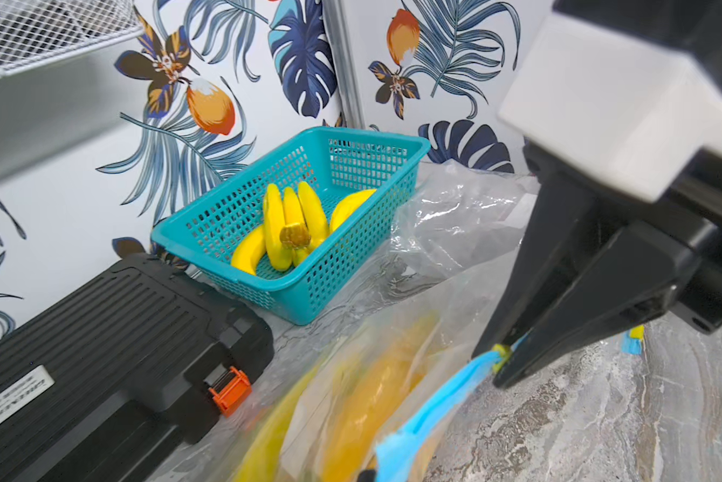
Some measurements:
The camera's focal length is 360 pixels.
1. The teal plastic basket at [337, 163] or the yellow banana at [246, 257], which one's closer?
Should be the yellow banana.
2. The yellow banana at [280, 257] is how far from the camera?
About 513 millimeters.
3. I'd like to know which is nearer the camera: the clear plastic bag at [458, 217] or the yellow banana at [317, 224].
It looks like the clear plastic bag is nearer.
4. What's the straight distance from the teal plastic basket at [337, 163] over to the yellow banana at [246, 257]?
approx 258 millimeters
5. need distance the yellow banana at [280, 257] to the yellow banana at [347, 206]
That's roughly 118 millimeters.
